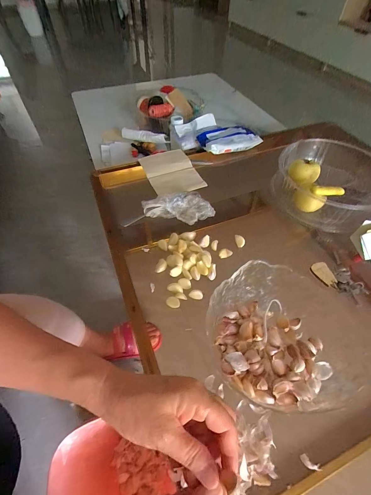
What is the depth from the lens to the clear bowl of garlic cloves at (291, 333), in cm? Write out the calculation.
Opposite edges: (207, 335), (358, 335)
Physical size across the line of sight: about 21.3 cm
Size in the image = 358 - 207 = 151 px
Focal length: about 240 px
Distance from the camera = focal length * physical size / size in the image = 240 * 21.3 / 151 = 33.9 cm
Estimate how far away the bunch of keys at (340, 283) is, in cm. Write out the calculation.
Opposite edges: (311, 265), (370, 301)
Physical size across the line of sight: about 12.6 cm
Size in the image = sqrt((370 - 311)^2 + (301 - 265)^2) = 69 px
Distance from the camera = focal length * physical size / size in the image = 240 * 12.6 / 69 = 43.8 cm
